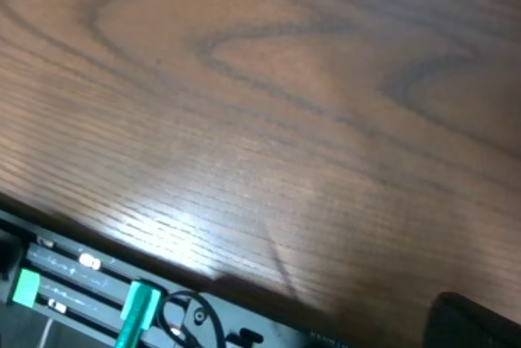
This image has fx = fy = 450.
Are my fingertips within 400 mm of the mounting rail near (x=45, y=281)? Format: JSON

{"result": true}

